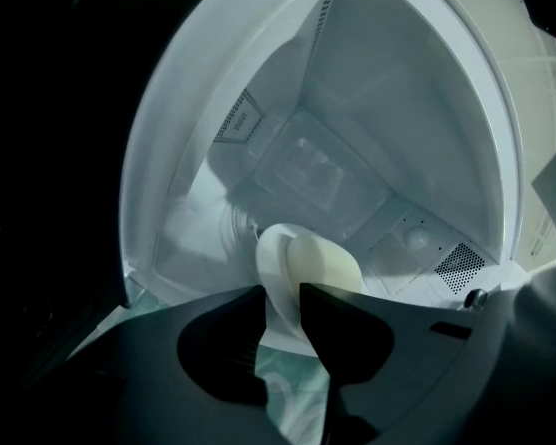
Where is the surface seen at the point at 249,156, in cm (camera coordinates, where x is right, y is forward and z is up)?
(-4.9, 23.9, 11.1)

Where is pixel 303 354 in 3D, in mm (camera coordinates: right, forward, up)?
(24, 120, -129)

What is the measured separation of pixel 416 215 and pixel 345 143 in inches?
7.38

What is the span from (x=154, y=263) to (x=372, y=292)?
0.946 ft

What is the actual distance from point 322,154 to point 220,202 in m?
0.220

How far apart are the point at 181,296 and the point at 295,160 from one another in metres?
0.279

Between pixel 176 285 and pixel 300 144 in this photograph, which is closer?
pixel 176 285

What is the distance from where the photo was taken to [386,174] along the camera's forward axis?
9.69 inches

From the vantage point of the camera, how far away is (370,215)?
321mm

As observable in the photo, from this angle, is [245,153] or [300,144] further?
[300,144]

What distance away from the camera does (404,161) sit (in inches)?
6.74

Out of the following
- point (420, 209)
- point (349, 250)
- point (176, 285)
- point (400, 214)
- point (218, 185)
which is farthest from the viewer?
point (349, 250)

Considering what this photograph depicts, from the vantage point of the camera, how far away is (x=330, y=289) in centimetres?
8.4

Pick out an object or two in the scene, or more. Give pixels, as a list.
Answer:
- white plate [277,257]

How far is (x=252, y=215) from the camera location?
0.624ft

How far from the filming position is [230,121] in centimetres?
11.9

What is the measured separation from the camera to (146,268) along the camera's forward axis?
71 mm

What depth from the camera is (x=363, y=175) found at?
282mm
